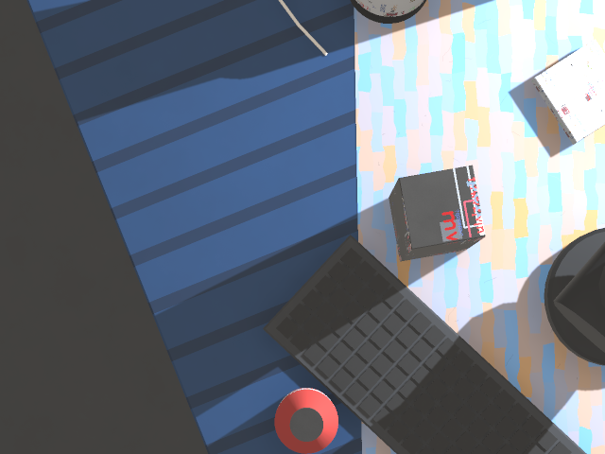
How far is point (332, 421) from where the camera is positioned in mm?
1782

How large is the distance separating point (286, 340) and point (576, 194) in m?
0.330

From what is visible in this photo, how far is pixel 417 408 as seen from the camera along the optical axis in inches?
75.59

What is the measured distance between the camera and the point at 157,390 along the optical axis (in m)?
2.552

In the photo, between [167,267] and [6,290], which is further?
[6,290]

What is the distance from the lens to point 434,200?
68.54 inches

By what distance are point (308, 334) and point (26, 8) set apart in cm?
86.1

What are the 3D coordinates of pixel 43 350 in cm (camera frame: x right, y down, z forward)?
(-34.6, 16.4, 255.6)

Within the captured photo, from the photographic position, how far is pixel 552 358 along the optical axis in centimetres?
193.9

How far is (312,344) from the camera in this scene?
192.4 cm

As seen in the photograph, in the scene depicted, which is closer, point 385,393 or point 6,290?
point 385,393

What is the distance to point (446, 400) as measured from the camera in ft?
6.301

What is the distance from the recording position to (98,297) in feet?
8.402

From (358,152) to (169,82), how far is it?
0.676 ft

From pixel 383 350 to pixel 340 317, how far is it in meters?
0.054

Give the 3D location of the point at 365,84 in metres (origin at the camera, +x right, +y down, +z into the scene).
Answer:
(0.064, -0.145, 1.959)

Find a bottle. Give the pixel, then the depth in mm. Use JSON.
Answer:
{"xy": [306, 421], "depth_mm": 1706}
